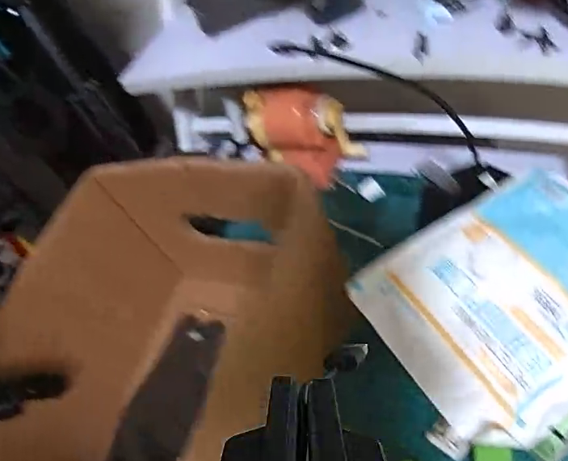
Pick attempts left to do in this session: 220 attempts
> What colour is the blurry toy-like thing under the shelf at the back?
It is mostly orange.
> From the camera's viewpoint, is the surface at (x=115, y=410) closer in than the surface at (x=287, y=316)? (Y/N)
N
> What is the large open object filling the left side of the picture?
It is a cardboard box with a handle hole cut in it.
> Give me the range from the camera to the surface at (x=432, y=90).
17.1 inches
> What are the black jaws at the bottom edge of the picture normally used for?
Gripping and picking things up
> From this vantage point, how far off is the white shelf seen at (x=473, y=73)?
12.6 inches
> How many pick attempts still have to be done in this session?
220 attempts
